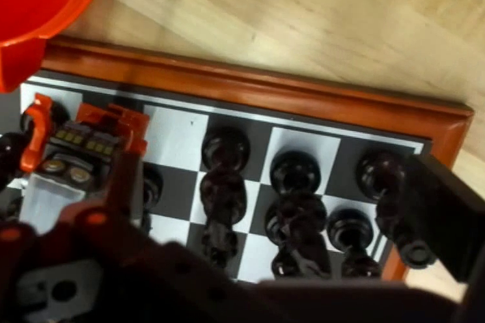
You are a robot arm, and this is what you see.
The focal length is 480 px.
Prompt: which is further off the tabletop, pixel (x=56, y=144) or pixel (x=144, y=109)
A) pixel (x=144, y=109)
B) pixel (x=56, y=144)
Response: B) pixel (x=56, y=144)

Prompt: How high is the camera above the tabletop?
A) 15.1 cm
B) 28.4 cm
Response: B) 28.4 cm

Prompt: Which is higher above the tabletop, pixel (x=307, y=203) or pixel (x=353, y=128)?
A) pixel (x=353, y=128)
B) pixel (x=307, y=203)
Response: B) pixel (x=307, y=203)

